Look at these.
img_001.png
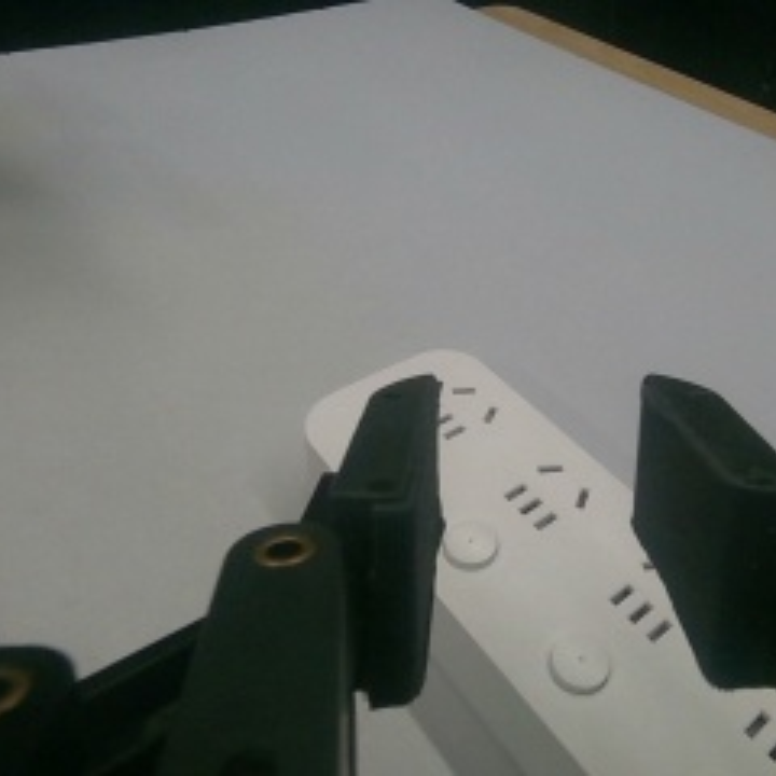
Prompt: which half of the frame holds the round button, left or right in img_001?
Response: right

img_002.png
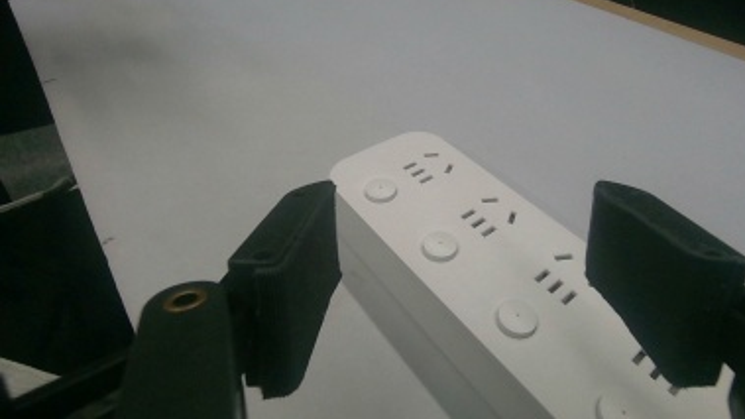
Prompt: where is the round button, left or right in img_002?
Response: right

